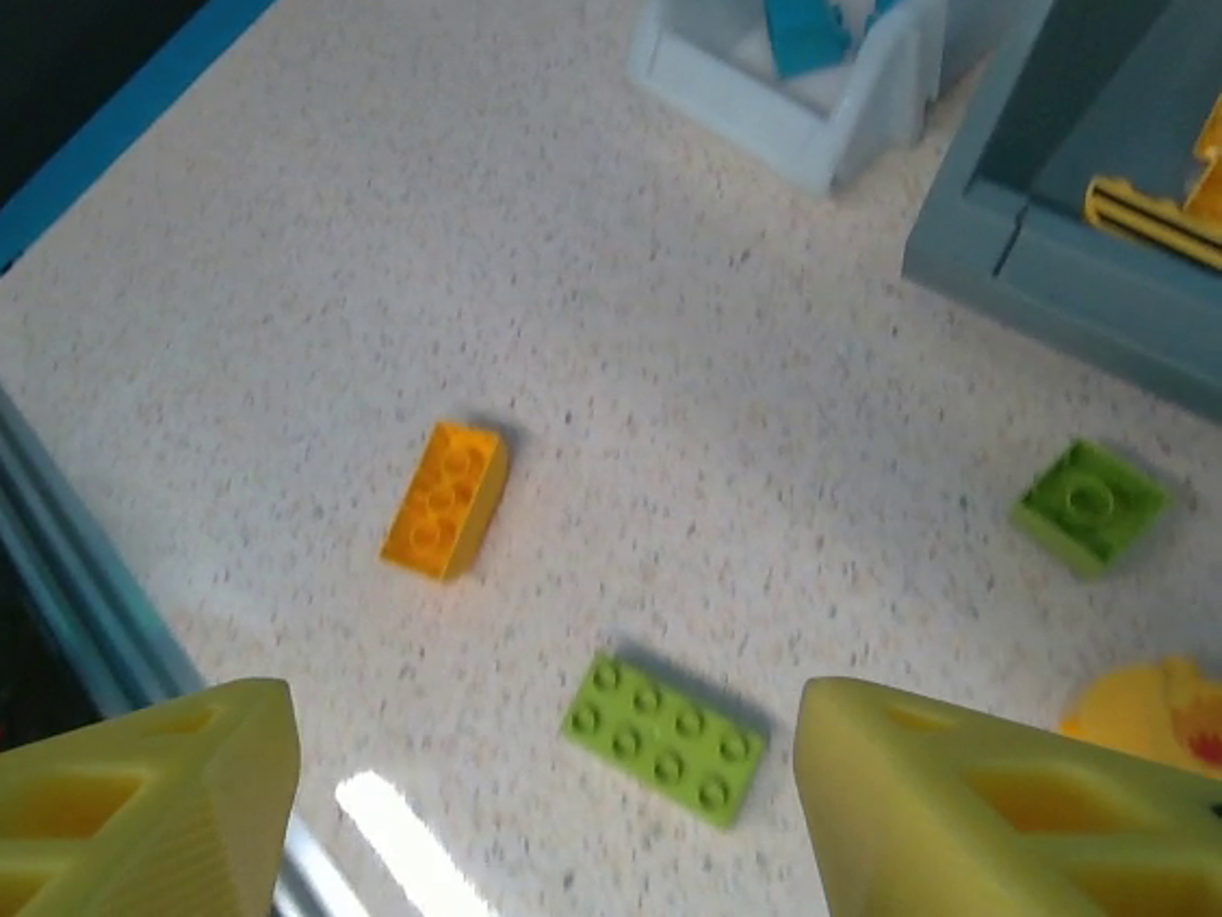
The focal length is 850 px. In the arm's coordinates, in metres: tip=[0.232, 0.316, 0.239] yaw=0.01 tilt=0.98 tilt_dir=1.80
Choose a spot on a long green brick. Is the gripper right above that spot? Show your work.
Long green brick: at (664, 738)
Going straight down, the gripper lands at: (748, 802)
Error right in the picture ≈ -0.025 m
Error up in the picture ≈ 0.020 m
Picture right, in the arm's axes = (cos(yaw), sin(yaw)) = (cos(0.01), sin(0.01)) = (1.000, 0.010)
Picture up, in the arm's axes = (-sin(yaw), cos(yaw)) = (-0.010, 1.000)
Move = error right · picture right + error up · picture up = -0.025 · (1.000, 0.010) + 0.020 · (-0.010, 1.000) = (-0.025, 0.020) m
Target = tip + move = (0.232, 0.316) + (-0.025, 0.020) = (0.207, 0.336) m
Distance to move = √((-0.025)² + 0.020²) = 0.032 m
Lined up (within 0.02 m)? 0.032 ≥ 0.02, so no
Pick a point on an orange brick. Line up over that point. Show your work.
Orange brick: at (445, 497)
Going straight down, the gripper lands at: (748, 802)
Error right in the picture ≈ -0.110 m
Error up in the picture ≈ 0.117 m
Picture right, in the arm's axes = (cos(yaw), sin(yaw)) = (cos(0.01), sin(0.01)) = (1.000, 0.010)
Picture up, in the arm's axes = (-sin(yaw), cos(yaw)) = (-0.010, 1.000)
Move = error right · picture right + error up · picture up = -0.110 · (1.000, 0.010) + 0.117 · (-0.010, 1.000) = (-0.111, 0.116) m
Target = tip + move = (0.232, 0.316) + (-0.111, 0.116) = (0.121, 0.432) m
Distance to move = √((-0.111)² + 0.116²) = 0.161 m
Lined up before moving (within 0.02 m)? 0.161 ≥ 0.02, so no
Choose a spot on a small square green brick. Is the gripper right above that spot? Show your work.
Small square green brick: at (1090, 506)
Going straight down, the gripper lands at: (748, 802)
Error right in the picture ≈ 0.119 m
Error up in the picture ≈ 0.084 m
Picture right, in the arm's axes = (cos(yaw), sin(yaw)) = (cos(0.01), sin(0.01)) = (1.000, 0.010)
Picture up, in the arm's axes = (-sin(yaw), cos(yaw)) = (-0.010, 1.000)
Move = error right · picture right + error up · picture up = 0.119 · (1.000, 0.010) + 0.084 · (-0.010, 1.000) = (0.118, 0.085) m
Target = tip + move = (0.232, 0.316) + (0.118, 0.085) = (0.350, 0.401) m
Distance to move = √(0.118² + 0.085²) = 0.145 m
Lined up (within 0.02 m)? 0.145 ≥ 0.02, so no
